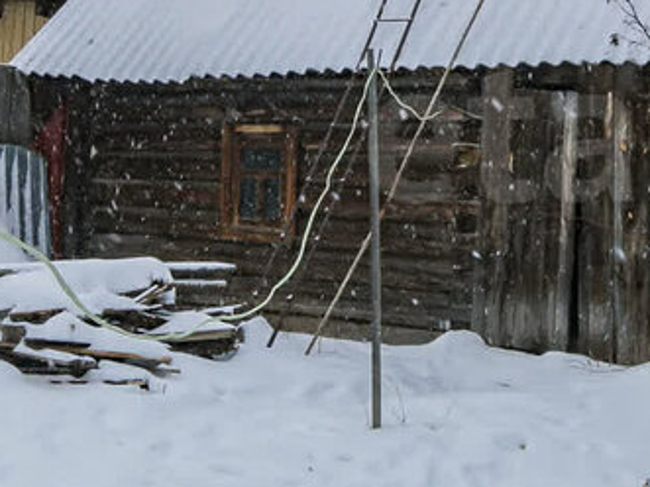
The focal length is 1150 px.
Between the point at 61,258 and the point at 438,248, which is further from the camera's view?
the point at 61,258

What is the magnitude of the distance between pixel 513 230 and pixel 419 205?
933mm

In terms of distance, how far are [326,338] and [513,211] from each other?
6.87 ft

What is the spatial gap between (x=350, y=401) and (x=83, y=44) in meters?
5.85

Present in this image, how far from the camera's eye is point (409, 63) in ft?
30.2

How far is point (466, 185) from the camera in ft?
30.1

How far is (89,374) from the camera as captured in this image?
22.9ft

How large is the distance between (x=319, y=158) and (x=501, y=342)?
6.59ft

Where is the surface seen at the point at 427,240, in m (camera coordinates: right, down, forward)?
(0.83, -0.02, 9.46)

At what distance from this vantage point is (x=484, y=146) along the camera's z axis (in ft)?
29.6

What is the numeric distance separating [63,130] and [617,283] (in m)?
5.90

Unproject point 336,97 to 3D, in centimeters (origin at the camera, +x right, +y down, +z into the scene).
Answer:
(11, -125, 1002)

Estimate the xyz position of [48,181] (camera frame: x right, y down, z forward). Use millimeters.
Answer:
(-2534, -588, 11738)

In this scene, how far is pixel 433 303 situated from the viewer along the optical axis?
9407 millimetres

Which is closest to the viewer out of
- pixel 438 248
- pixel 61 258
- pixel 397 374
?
pixel 397 374

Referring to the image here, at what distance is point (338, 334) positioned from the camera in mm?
10100

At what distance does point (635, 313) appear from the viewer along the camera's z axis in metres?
8.21

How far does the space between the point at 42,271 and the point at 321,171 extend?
2855 millimetres

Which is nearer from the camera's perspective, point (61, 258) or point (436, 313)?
point (436, 313)

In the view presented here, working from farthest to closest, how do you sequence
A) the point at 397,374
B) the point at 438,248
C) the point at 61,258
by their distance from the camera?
the point at 61,258, the point at 438,248, the point at 397,374

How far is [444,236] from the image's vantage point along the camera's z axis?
30.6 feet

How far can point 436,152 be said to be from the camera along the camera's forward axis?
939cm
